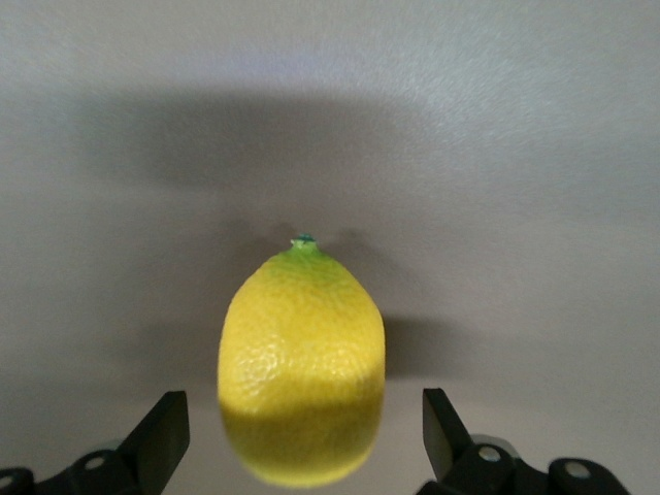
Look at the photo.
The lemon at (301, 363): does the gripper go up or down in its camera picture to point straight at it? Up.
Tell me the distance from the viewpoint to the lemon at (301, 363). 119 mm.
